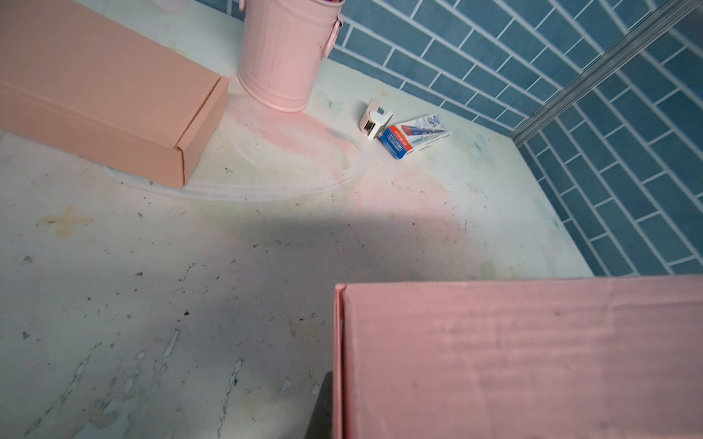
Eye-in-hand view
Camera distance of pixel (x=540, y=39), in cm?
51.0 cm.

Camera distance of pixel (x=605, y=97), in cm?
58.7 cm.

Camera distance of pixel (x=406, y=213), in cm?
33.7 cm.

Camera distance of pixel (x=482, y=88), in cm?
58.5 cm.

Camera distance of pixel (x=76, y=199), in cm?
17.8 cm.

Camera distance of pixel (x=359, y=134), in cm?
37.0 cm.

